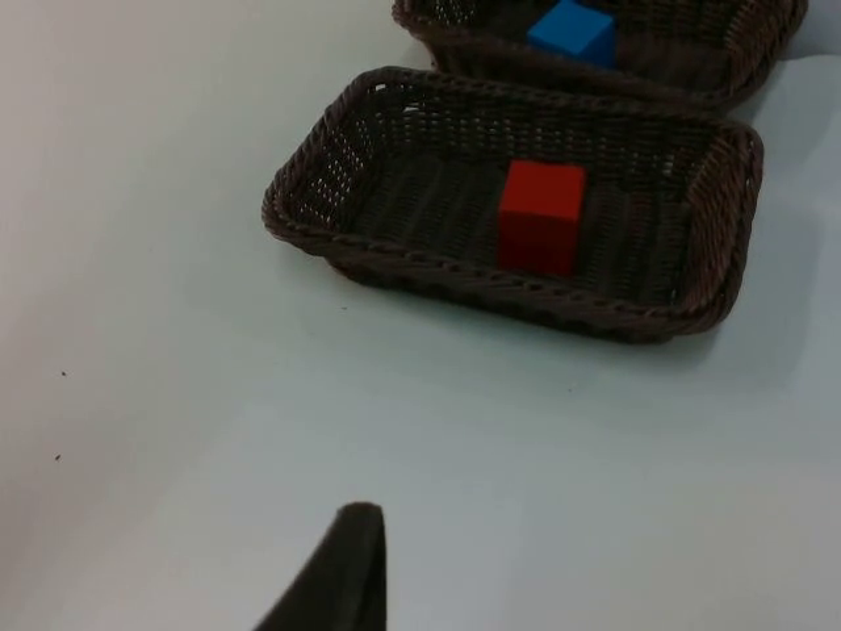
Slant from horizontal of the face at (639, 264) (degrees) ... 2 degrees
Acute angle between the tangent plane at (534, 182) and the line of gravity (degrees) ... 89 degrees
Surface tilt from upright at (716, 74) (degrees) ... 87 degrees
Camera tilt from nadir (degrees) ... 42 degrees
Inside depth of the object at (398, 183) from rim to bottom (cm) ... 5.0 cm
